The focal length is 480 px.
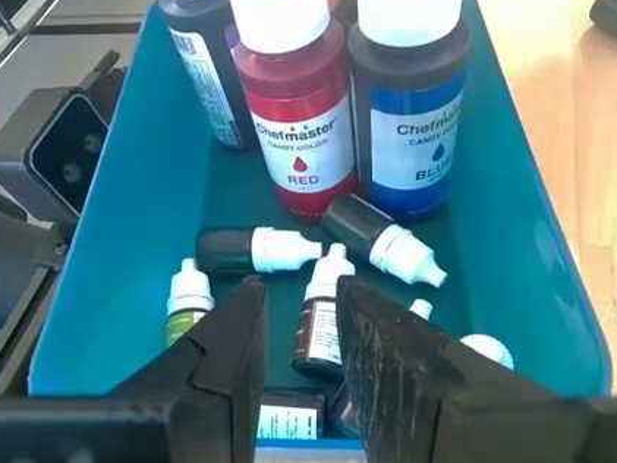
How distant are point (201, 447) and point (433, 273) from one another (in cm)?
13.4

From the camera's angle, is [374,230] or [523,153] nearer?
[523,153]

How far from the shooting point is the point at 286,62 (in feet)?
0.450

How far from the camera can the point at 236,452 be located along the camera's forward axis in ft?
0.229

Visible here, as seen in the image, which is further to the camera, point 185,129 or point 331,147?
point 185,129

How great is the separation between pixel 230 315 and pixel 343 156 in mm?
103

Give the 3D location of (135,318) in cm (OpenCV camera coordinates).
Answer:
(-5.7, 2.9, 15.0)

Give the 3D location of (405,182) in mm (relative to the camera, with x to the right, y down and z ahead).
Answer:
(34, -18, 171)

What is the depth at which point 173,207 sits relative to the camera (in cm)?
18.6

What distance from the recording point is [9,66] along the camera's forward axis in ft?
6.158

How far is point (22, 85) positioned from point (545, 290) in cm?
214.4

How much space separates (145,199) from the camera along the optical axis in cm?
16.6

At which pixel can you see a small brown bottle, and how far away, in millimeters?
(317, 318), 158 millimeters

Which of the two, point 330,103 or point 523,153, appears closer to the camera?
point 523,153

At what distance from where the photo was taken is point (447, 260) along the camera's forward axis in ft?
0.605

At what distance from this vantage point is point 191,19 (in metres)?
0.168

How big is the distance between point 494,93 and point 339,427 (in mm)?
112

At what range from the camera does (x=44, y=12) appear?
2.095 m
